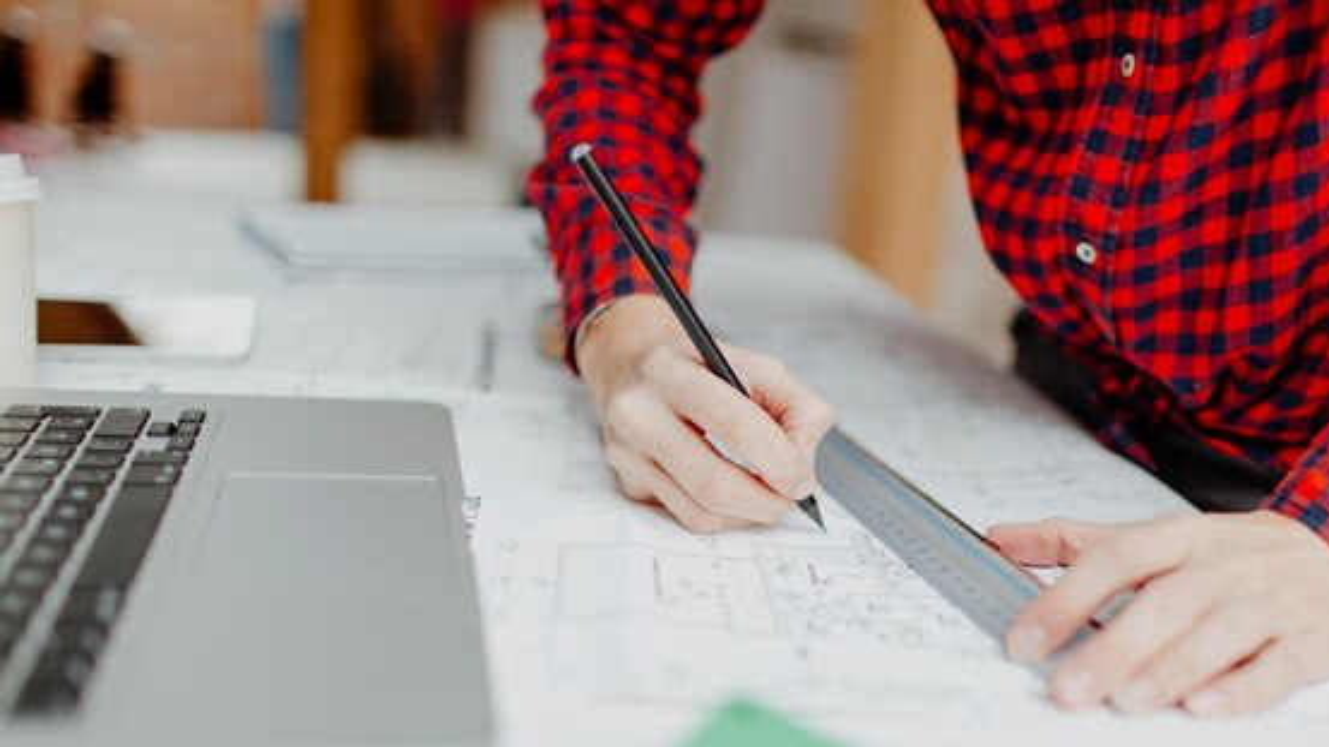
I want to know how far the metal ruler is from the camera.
79.8 centimetres
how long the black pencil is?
18.3 centimetres
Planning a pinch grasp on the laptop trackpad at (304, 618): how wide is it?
9.5 centimetres
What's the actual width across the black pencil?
0.6 centimetres
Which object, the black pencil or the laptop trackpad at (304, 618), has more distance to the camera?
The black pencil
